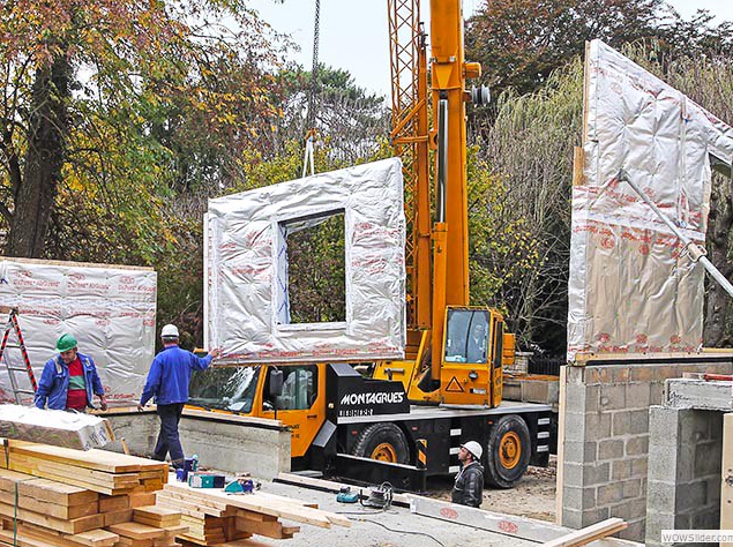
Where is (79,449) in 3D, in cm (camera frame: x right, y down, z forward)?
(-216, 132, 668)

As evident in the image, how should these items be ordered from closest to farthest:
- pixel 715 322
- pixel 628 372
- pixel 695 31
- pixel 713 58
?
pixel 628 372 < pixel 715 322 < pixel 713 58 < pixel 695 31

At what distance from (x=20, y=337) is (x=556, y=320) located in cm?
1820

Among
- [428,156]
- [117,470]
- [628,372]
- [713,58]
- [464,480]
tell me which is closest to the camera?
[117,470]

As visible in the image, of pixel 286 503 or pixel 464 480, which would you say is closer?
pixel 286 503

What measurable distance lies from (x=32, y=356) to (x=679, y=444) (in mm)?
8620

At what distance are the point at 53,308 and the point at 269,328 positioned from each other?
3.16 m

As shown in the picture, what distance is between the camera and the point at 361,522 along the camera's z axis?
382 inches

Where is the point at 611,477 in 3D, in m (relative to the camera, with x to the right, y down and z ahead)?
(2.36, 1.96, 8.59)

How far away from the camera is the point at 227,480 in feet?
29.2

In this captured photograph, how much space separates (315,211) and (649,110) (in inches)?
152

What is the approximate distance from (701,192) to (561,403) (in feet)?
11.1

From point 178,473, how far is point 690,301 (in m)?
5.81

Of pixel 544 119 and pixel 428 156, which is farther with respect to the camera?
pixel 544 119

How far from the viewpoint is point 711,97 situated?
2232 centimetres

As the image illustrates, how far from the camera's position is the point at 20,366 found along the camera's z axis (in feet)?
37.3

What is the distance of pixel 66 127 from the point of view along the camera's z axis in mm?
15525

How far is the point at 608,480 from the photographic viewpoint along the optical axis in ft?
28.1

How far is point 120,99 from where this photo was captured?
1536cm

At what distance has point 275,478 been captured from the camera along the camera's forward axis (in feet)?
37.0

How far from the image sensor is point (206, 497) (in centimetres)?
726

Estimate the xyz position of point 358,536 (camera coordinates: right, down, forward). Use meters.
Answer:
(-0.08, 2.70, 9.16)

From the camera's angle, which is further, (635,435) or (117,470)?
(635,435)
